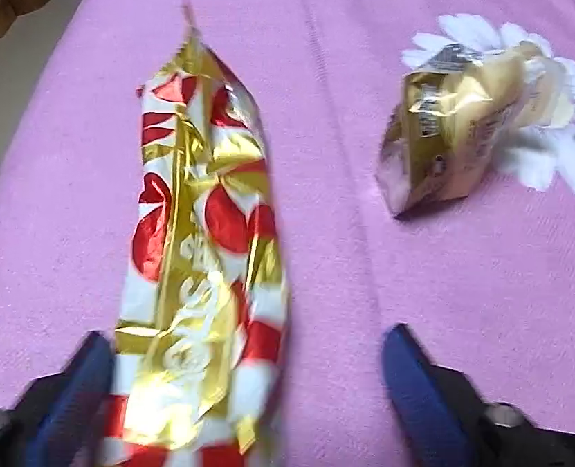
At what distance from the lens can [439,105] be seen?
0.123 m

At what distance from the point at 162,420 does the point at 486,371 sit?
94 mm

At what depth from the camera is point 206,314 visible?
0.109 m

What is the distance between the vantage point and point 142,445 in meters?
0.088

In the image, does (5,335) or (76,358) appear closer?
(76,358)

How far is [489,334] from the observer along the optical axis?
0.123 m

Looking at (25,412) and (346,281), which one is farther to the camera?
(346,281)

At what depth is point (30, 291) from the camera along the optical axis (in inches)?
4.96

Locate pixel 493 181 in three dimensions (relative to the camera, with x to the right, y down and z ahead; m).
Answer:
(0.082, -0.020, 0.154)

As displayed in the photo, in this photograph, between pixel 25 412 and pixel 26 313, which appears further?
pixel 26 313

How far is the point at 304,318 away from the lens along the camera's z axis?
0.411ft

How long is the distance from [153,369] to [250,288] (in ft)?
0.108

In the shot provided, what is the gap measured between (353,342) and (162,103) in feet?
0.326

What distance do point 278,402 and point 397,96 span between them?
0.440ft

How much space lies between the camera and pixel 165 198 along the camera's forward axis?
12.2 centimetres

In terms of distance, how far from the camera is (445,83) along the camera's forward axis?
0.400 feet

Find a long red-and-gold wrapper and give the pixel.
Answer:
(203, 275)

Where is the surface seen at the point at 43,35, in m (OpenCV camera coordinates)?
(-1.048, -0.867, 1.487)
